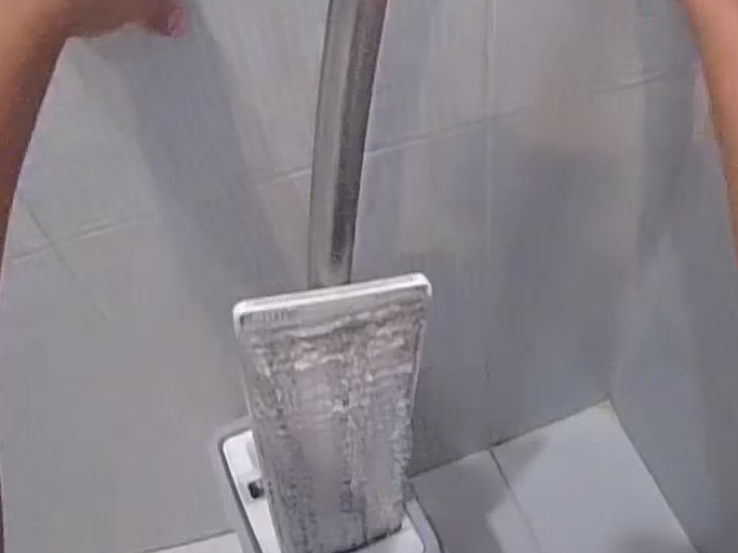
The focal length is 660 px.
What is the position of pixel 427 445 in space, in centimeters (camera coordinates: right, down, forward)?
(6.4, 21.0, 81.1)

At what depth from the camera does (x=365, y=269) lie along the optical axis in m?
0.500

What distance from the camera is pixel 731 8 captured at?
0.254m

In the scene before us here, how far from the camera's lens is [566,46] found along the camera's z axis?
0.386 meters

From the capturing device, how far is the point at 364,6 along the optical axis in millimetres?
226

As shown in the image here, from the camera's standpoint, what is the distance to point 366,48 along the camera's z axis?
24.0 cm

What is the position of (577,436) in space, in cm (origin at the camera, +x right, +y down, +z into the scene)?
(27.6, 22.8, 87.1)

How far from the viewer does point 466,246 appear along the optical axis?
521 mm

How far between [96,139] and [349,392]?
0.648 feet

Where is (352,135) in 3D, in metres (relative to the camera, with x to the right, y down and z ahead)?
(-0.008, -0.057, 0.269)

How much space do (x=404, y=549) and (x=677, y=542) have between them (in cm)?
46.6

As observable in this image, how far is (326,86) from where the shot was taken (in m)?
0.249

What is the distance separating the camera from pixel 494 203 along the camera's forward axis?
0.488 m

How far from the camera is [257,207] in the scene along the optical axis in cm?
42.5
